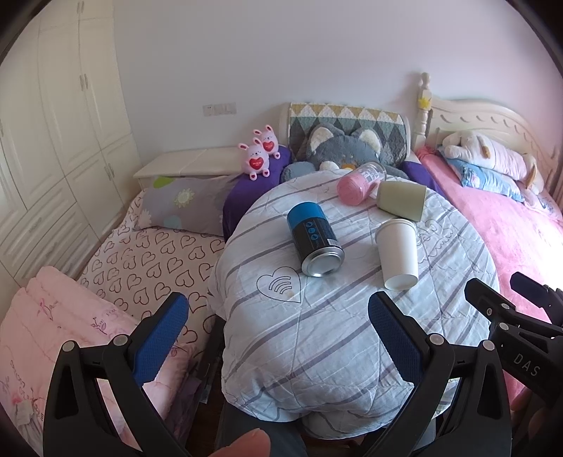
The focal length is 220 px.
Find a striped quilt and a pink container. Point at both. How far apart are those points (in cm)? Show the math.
Striped quilt: at (303, 353), depth ≈ 23.5 cm
Pink container: at (354, 186), depth ≈ 41.8 cm
Offset across the image ≈ 27.3 cm
Depth offset = 41.8 - 23.5 = 18.3 cm
Total distance = √(offset across the image² + depth offset²) = √(27.3² + 18.3²) = 32.9 cm
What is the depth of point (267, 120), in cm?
130.5
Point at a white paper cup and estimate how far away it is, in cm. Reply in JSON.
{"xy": [396, 237], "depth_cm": 29.2}
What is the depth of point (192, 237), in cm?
105.6
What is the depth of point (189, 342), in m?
0.655
